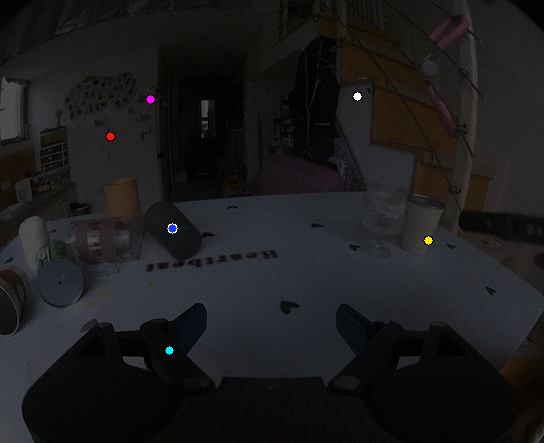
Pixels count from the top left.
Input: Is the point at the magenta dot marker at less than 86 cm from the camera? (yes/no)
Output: No.
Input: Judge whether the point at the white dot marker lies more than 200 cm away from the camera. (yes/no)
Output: No.
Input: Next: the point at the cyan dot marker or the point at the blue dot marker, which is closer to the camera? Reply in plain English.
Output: Between the point at the cyan dot marker and the point at the blue dot marker, the lens is nearest to the point at the cyan dot marker.
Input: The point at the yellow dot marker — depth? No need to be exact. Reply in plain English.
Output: The z-distance from the camera to the point at the yellow dot marker is 41 cm.
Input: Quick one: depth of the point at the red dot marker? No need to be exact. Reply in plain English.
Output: Relative to the camera, the point at the red dot marker sits at a depth of 213 cm.
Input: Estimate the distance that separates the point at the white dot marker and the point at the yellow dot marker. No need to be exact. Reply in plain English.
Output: The segment joining the point at the white dot marker and the point at the yellow dot marker has a length of 69 cm.
